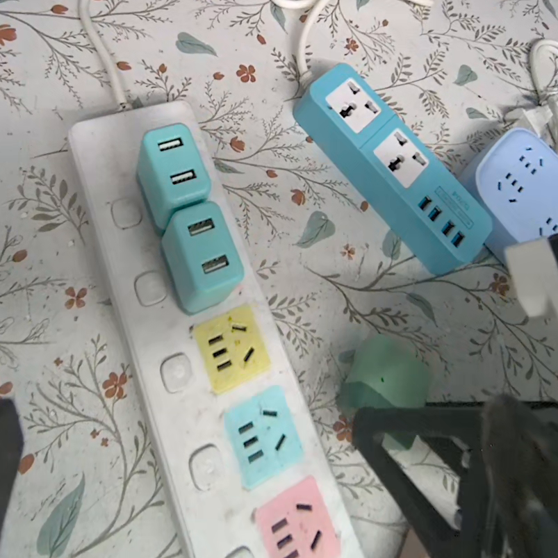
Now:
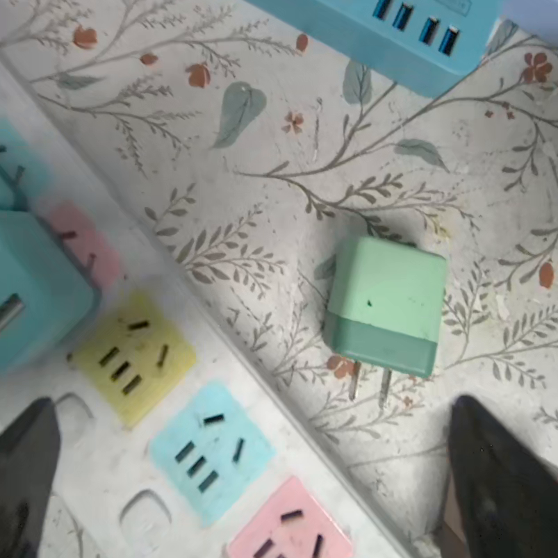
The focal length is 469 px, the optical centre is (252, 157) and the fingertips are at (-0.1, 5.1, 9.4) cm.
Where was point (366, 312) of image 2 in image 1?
[379, 385]
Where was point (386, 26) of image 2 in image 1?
[424, 215]
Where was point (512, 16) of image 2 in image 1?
[490, 245]
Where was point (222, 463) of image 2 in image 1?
[267, 447]
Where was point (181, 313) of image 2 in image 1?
[267, 331]
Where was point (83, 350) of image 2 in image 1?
[201, 328]
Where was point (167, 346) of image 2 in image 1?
[253, 349]
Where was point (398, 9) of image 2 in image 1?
[432, 209]
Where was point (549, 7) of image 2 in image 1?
[515, 247]
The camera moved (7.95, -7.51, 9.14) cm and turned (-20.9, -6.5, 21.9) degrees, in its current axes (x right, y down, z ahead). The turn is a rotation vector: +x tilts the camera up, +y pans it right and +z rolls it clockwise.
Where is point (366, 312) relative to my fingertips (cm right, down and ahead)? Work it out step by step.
In image 1: (379, 385)
Lens distortion: small
With the camera's turn undone = (379, 385) rotated by (20.9, 6.5, -21.9) degrees = (467, 138)
Disparity in y = 138 − 312 = -174 px
Pixels from centre = 138 − 157 = -19 px
Depth = (focal length × move down − pixels from centre × move ahead) ÷ disparity = (469 × (-7.51) − (-19) × 9.14) ÷ (-174) = (-3522.19 − (-173.66)) ÷ (-174) = -3348.53 ÷ (-174) = 19.2 cm
Right of the camera ≈ 4.7 cm
Down from the camera ≈ 6.0 cm
Offset = (right, down, depth) − fingertips = (4.7, 6.0, 19.2) − (-0.1, 5.1, 9.4) = (4.8, 0.9, 9.8) cm
Is that point where the fingertips would close? no
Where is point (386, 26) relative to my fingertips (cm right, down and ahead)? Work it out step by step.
In image 1: (424, 215)
Lens distortion: small
With the camera's turn undone = (424, 215) rotated by (20.9, 6.5, -21.9) degrees = (473, -44)
Disparity in x = 473 − 386 = 87 px
Pixels from centre = 473 − 252 = 221 px
Depth = (focal length × move right − pixels from centre × move ahead) ÷ disparity = (469 × 7.95 − 221 × 9.14) ÷ 87 = (3728.55 − 2019.94) ÷ 87 = 1708.61 ÷ 87 = 19.6 cm
Right of the camera ≈ 5.6 cm
Down from the camera ≈ -5.2 cm
Offset = (right, down, depth) − fingertips = (5.6, -5.2, 19.6) − (-0.1, 5.1, 9.4) = (5.7, -10.3, 10.2) cm
Is that point where the fingertips would close? no
